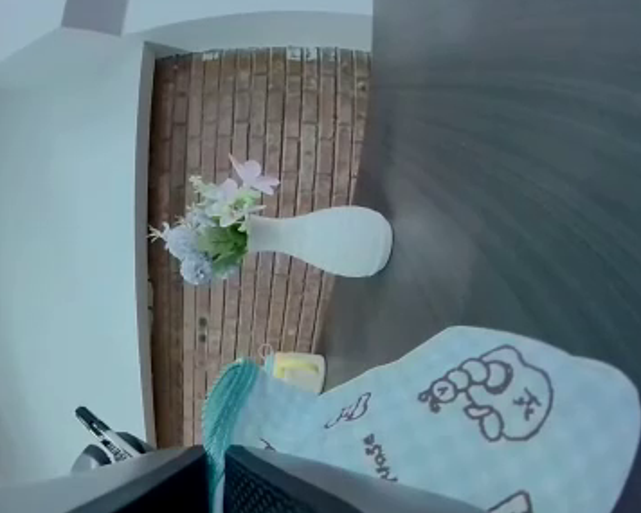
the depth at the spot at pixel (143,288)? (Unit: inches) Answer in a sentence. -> The estimated depth of the spot at pixel (143,288) from the camera is 34.6 inches.
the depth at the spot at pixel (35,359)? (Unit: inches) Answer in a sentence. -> The estimated depth of the spot at pixel (35,359) from the camera is 30.6 inches.
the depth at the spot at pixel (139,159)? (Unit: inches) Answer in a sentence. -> The estimated depth of the spot at pixel (139,159) from the camera is 32.5 inches.
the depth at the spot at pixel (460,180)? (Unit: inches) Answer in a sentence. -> The estimated depth of the spot at pixel (460,180) from the camera is 10.1 inches.
